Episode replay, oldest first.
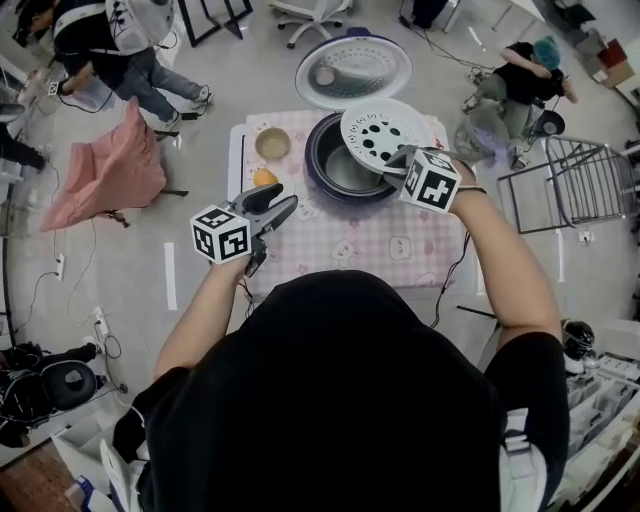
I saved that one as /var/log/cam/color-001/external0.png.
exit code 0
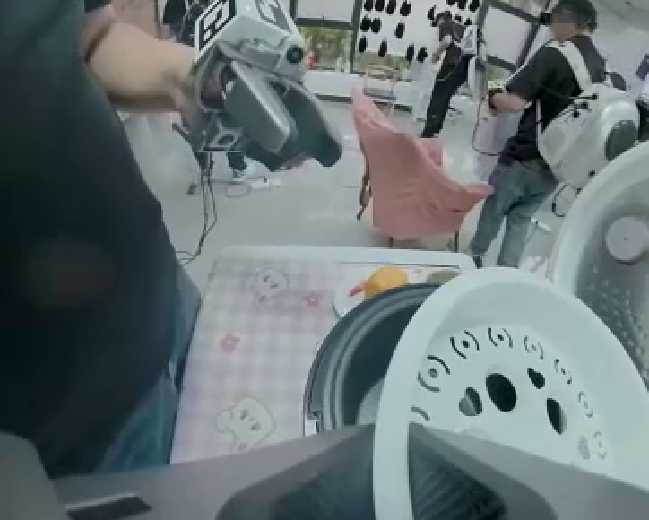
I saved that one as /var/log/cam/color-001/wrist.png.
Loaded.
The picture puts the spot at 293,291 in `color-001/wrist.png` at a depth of 55.0 cm.
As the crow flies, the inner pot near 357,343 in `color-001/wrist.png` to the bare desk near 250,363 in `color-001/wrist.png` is 28.4 cm.
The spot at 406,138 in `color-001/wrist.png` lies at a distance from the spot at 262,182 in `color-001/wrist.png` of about 159.8 cm.
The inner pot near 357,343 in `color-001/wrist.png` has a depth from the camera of 23.4 cm.
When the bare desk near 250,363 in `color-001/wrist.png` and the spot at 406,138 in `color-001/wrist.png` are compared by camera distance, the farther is the spot at 406,138 in `color-001/wrist.png`.
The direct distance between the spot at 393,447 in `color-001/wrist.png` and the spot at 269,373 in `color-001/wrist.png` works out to 38.7 cm.
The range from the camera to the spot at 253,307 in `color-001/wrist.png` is 52.5 cm.
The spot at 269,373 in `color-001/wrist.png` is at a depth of 43.5 cm.
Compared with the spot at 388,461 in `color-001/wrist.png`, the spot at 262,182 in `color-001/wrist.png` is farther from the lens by 227.9 cm.
